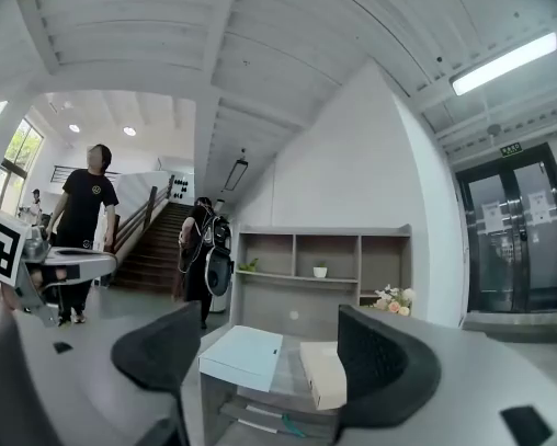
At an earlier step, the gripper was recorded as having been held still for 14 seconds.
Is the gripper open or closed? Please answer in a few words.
The gripper is open.

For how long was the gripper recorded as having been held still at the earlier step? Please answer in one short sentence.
The gripper was recorded as having been held still for 14 seconds.

Compute the depth of pixel 246,99 in camera coordinates. A rough figure will do. Spell it out.
One thousand four hundred seventy-three millimetres.

Depth to pixel 338,263, please. A rough figure will do. Spell it out.
Eight hundred forty-eight millimetres.

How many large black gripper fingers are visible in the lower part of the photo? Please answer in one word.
Two

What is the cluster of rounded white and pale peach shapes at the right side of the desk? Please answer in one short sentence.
It is a bunch of flowers.

Which object lies further away from the lens, the beige box @ 320,374 or the blue box @ 243,353?
The blue box.

Where along the depth axis is pixel 396,106, counting from the camera? A rough figure will do. Spell it out.
Eight hundred seventy-four millimetres.

